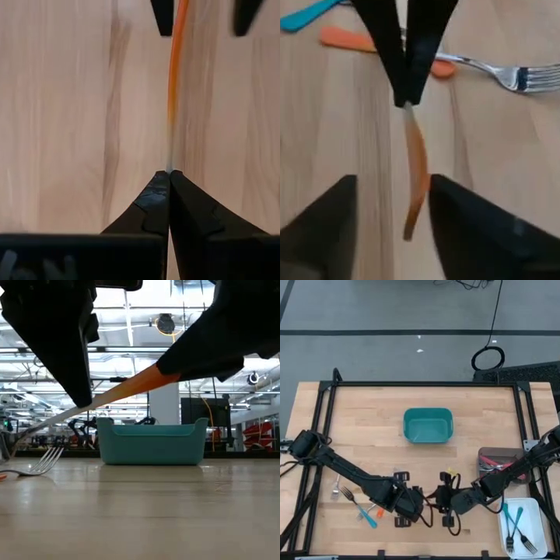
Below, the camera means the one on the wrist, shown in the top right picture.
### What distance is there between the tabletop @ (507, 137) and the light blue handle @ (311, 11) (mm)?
around 197 mm

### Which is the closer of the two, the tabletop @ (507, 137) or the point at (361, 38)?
the tabletop @ (507, 137)

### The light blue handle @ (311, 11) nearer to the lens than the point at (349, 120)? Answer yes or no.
no

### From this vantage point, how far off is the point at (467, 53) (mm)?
around 281 mm

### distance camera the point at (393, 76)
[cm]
around 15.1 cm

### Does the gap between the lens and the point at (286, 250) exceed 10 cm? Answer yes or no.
no

